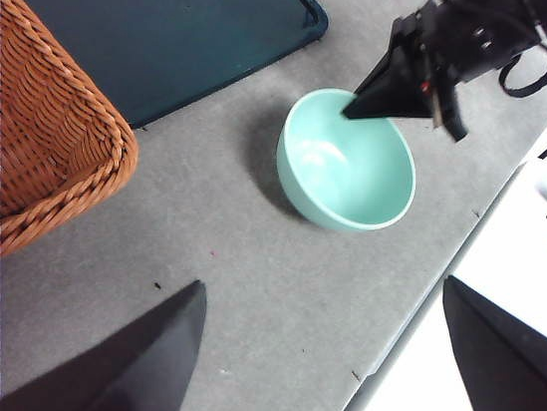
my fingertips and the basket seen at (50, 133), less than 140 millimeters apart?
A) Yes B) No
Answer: B
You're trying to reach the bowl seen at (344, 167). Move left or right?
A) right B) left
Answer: A
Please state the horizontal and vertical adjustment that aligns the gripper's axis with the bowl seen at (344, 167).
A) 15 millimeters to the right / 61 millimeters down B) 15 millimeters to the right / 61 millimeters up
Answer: A
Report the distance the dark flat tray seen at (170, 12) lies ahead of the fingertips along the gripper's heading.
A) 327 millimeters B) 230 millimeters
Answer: A
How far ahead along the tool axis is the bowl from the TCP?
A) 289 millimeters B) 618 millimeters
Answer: A
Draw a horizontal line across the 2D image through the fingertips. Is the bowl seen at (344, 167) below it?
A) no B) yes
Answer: A
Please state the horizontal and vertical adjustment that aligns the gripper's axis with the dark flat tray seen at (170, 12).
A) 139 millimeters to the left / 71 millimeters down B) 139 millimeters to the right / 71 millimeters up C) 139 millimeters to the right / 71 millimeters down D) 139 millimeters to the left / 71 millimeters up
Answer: D
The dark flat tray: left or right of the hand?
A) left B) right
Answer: A
